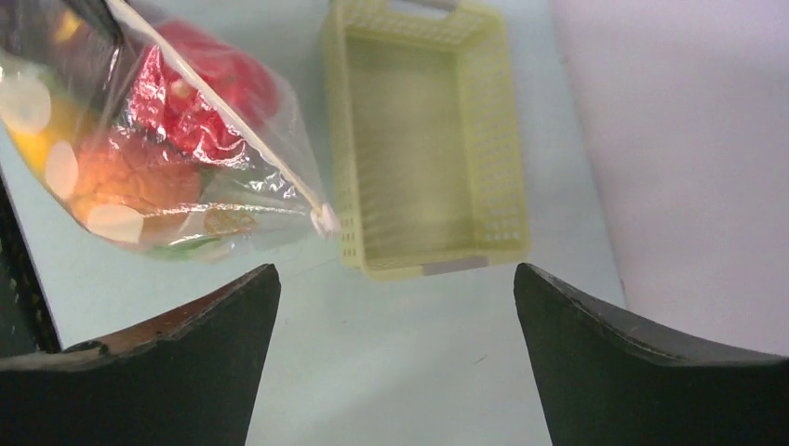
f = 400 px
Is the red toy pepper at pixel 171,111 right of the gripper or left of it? left
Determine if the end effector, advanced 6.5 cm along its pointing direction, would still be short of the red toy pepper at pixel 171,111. yes
